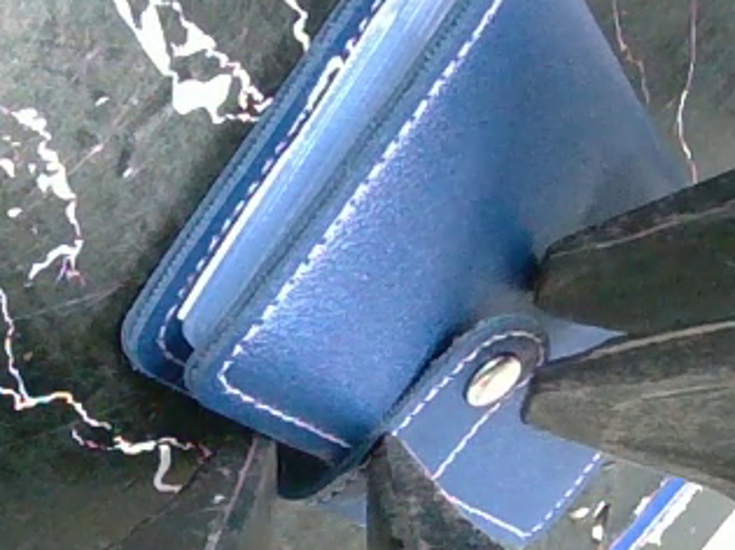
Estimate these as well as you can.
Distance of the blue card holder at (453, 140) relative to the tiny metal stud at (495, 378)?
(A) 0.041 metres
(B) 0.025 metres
A
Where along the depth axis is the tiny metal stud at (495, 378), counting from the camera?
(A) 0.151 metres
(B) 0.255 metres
A
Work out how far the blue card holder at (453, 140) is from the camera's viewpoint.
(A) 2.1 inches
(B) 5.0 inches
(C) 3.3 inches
B
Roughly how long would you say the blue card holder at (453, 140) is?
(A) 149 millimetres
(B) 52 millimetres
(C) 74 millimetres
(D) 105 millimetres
C
